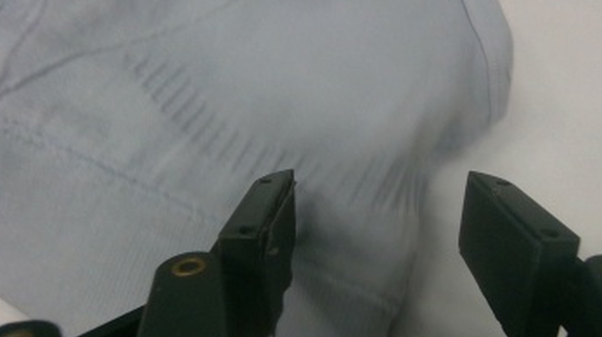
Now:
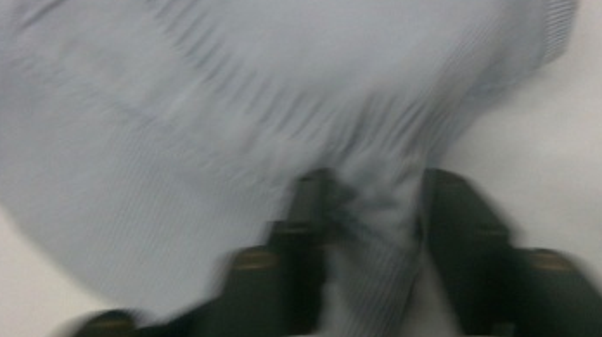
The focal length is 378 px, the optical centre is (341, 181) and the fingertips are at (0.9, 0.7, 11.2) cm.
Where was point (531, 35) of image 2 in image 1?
[479, 102]
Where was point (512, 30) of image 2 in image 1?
[464, 99]
